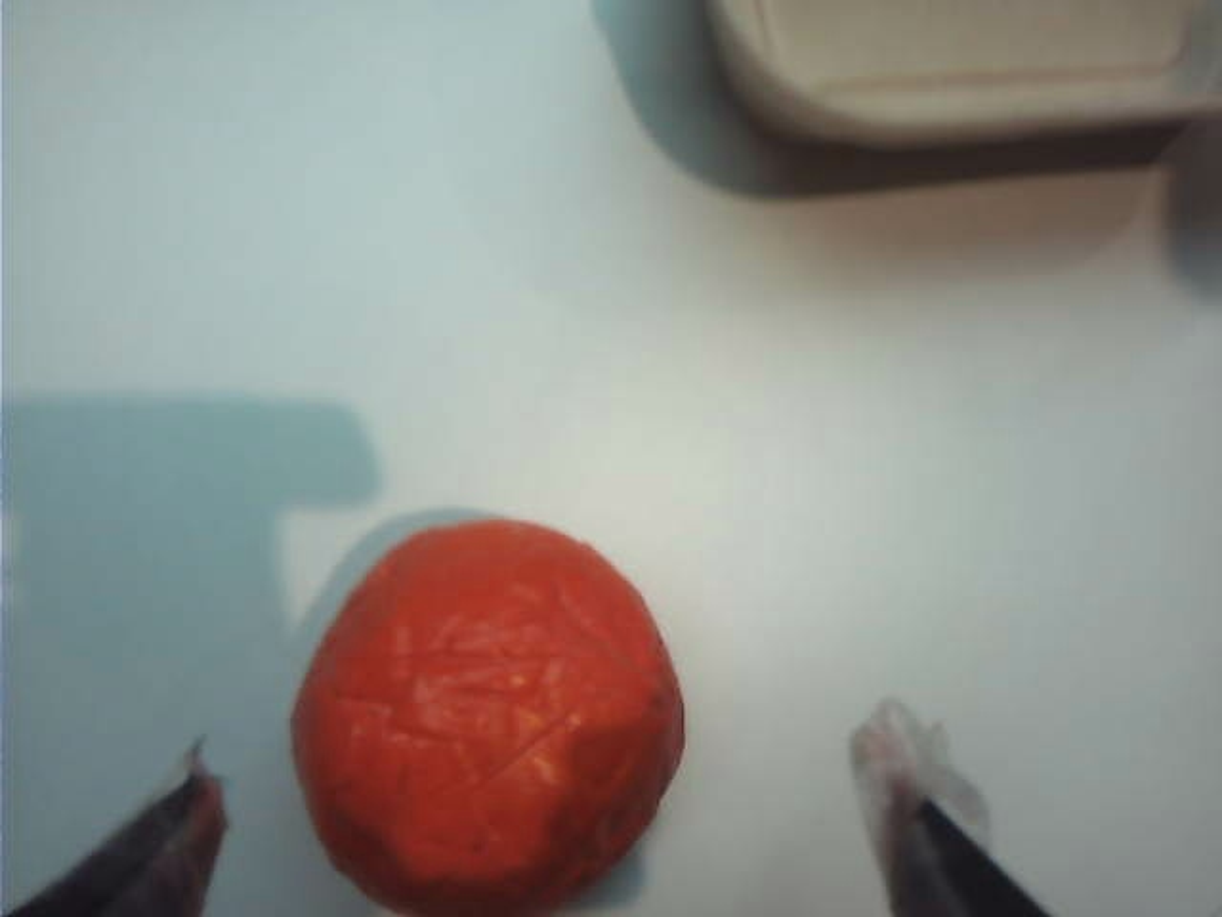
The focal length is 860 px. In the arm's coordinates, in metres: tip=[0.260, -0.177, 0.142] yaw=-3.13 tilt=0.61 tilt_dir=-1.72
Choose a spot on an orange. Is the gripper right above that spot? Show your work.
Orange: pixel (491, 717)
Going straight down, the gripper lands at: (537, 726)
Gap right in the image ≈ -0.007 m
Gap up in the image ≈ 0.002 m
Image right, in the arm's axes = (cos(yaw), sin(yaw)) = (cos(-3.13), sin(-3.13)) = (-1.000, -0.012)
Image up, in the arm's axes = (-sin(yaw), cos(yaw)) = (0.012, -1.000)
Move = gap right × image right + gap up × image up = -0.007 × (-1.000, -0.012) + 0.002 × (0.012, -1.000) = (0.007, -0.002) m
Target = tip + move = (0.260, -0.177) + (0.007, -0.002) = (0.267, -0.179) m
Distance to move = √(0.007² + (-0.002)²) = 0.007 m
Lined up (within 0.02 m)? 0.007 < 0.02, so yes
